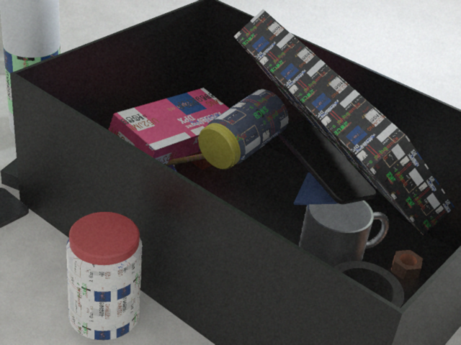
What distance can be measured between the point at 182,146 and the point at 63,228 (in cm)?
20.7

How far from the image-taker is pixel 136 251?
2.999 feet

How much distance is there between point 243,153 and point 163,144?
0.15 meters

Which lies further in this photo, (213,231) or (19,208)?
(19,208)

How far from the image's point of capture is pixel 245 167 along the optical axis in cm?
128.3

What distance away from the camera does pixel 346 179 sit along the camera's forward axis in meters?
1.05

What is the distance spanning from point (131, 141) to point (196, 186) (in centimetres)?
26.4

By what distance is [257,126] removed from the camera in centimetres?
100.5

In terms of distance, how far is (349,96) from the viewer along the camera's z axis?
872 millimetres

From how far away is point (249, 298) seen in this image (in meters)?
0.89

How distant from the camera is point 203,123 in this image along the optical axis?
1.18 metres

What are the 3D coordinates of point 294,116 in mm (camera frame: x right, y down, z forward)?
(104, -91, 1270)

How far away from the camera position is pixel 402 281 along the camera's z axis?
109.9 cm

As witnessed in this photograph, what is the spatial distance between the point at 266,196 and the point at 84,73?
0.34 metres

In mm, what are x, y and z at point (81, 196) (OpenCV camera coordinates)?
(-198, 32, 1038)

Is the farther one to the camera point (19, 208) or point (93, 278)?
point (19, 208)

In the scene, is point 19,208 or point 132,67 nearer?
point 19,208
